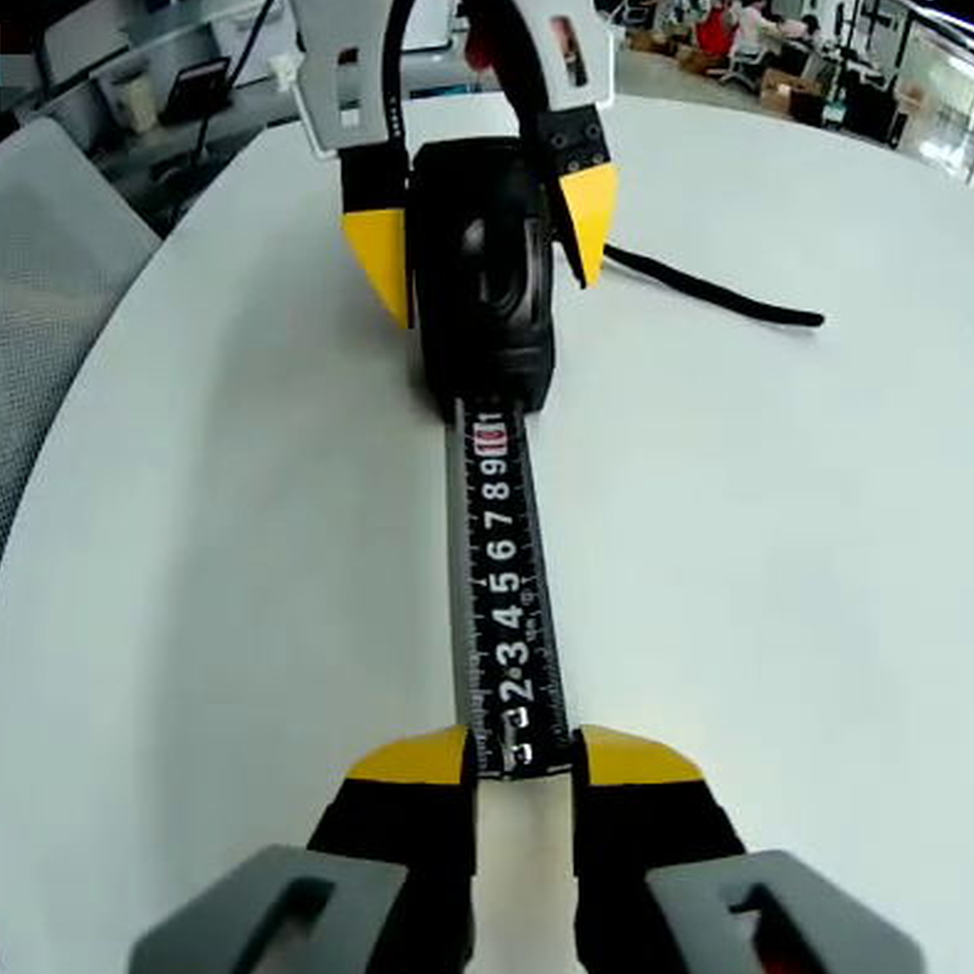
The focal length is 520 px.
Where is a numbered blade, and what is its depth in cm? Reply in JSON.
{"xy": [505, 609], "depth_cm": 13.1}
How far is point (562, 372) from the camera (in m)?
0.206
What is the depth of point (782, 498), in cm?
17.5
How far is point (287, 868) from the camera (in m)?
0.052
